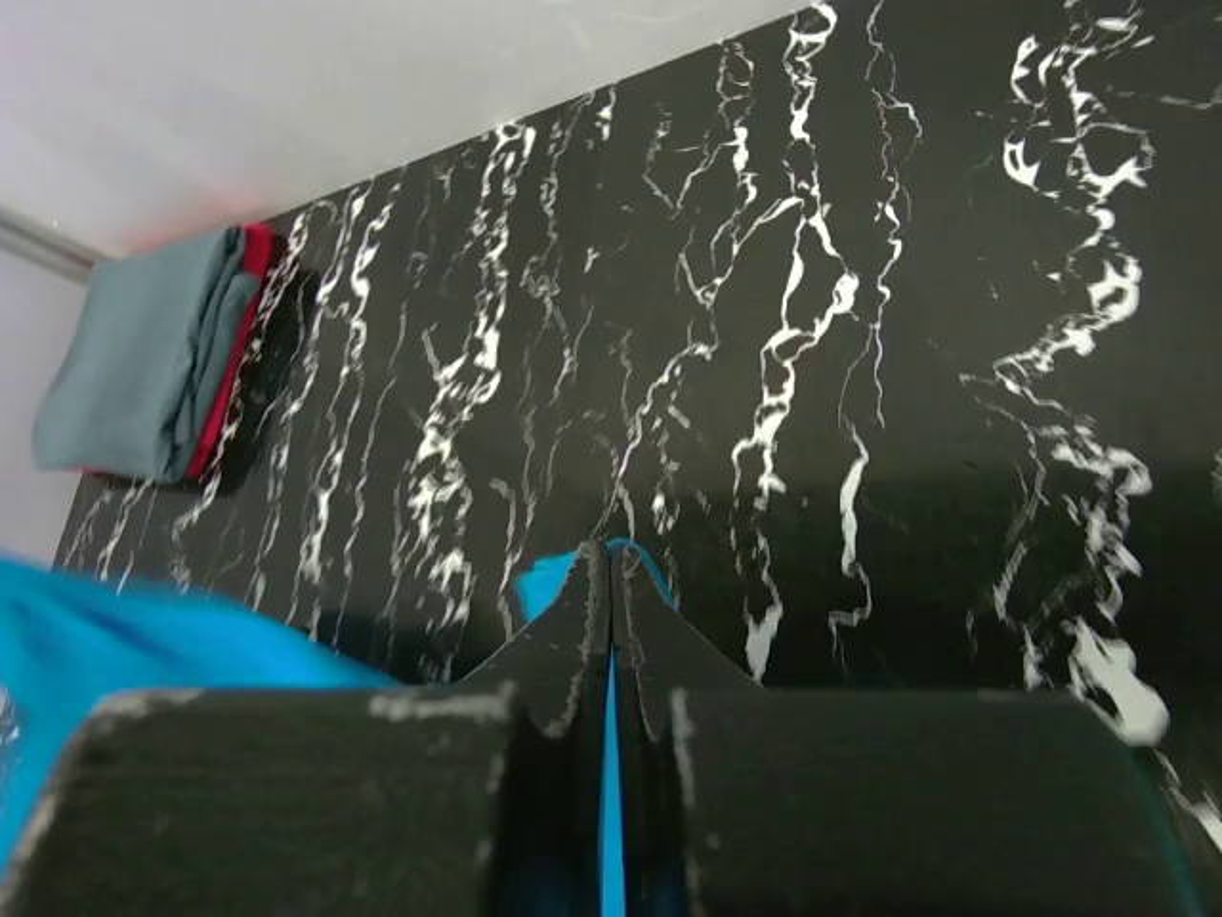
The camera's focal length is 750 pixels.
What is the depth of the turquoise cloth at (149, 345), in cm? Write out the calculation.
Physical size: about 21.0 cm
Edge pixels: (101, 471), (191, 240)
Size in the image = sqrt((191 - 101)^2 + (471 - 240)^2) = 248 px
Distance from the camera = focal length * physical size / size in the image = 750 * 21.0 / 248 = 63.5 cm
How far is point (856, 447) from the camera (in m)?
0.320
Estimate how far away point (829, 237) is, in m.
0.359
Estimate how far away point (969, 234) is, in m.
0.322
